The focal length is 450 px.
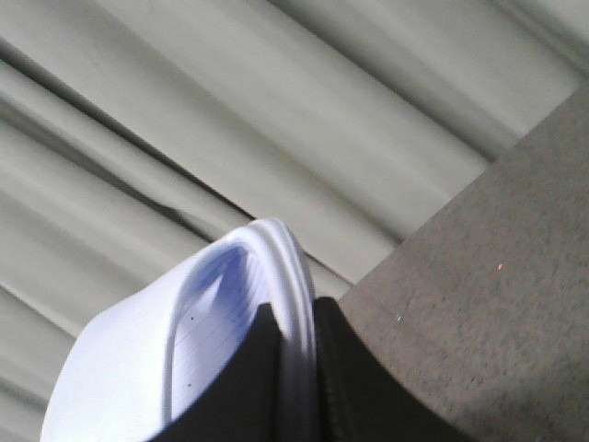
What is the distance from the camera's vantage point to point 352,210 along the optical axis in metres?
0.644

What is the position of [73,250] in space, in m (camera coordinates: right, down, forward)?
(-0.371, 0.065, 0.749)

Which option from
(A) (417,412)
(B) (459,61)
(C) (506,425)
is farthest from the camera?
(B) (459,61)

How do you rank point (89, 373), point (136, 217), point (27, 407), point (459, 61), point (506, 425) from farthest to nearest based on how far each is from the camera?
point (27, 407)
point (136, 217)
point (459, 61)
point (506, 425)
point (89, 373)

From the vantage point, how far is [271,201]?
0.628 meters

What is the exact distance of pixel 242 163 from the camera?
612mm

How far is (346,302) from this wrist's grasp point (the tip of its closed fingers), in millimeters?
561

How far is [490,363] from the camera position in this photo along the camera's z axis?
0.369 meters

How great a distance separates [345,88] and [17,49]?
42.9 cm

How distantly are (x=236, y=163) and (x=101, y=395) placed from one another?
473 mm

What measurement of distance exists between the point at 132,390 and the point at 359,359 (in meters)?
0.093

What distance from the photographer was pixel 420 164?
58.1 cm

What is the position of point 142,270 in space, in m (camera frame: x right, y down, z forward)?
(-0.260, 0.098, 0.754)

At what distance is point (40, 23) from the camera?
56.4 cm

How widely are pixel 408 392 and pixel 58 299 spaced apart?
0.796m

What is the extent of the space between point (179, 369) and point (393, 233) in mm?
520

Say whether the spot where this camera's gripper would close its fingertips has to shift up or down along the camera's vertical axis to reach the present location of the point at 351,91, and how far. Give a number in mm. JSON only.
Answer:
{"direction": "up", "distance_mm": 177}

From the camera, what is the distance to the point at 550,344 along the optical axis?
33.3cm

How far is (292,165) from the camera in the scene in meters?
0.629

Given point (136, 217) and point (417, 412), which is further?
point (136, 217)

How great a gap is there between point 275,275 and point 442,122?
51.7 centimetres

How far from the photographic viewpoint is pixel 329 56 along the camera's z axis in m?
0.541

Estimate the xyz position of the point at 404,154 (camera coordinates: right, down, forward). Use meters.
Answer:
(0.136, -0.073, 0.578)

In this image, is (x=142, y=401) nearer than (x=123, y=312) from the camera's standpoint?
Yes

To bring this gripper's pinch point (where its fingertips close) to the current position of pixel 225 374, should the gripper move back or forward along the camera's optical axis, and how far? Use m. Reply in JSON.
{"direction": "back", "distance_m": 0.035}

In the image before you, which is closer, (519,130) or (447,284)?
(447,284)

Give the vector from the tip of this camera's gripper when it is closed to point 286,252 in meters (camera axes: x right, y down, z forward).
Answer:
(-0.004, -0.021, 0.001)
